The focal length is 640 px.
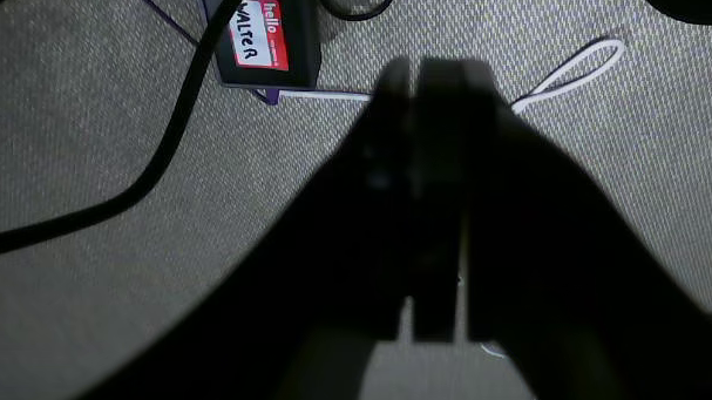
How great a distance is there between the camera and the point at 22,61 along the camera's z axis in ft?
2.587

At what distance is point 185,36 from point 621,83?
0.497m

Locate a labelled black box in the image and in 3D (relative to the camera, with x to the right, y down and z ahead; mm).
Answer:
[263,35], at (-83, -153, 609)

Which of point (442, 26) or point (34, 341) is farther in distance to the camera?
point (34, 341)

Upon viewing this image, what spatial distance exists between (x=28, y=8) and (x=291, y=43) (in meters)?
0.320

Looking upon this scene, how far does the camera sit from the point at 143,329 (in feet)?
3.772

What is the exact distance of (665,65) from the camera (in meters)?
0.683

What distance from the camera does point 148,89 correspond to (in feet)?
2.624

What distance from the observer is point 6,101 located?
2.734 ft

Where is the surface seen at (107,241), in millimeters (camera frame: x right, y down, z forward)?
(-351, 57, 992)

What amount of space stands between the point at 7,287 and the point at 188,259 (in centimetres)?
31.1

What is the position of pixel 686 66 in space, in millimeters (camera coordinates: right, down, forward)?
(377, -152, 681)

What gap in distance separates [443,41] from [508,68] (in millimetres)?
82

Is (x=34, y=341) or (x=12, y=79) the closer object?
(x=12, y=79)

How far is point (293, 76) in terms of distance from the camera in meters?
0.636

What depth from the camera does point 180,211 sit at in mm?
934

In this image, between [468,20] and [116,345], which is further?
[116,345]

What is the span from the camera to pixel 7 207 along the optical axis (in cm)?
97.8
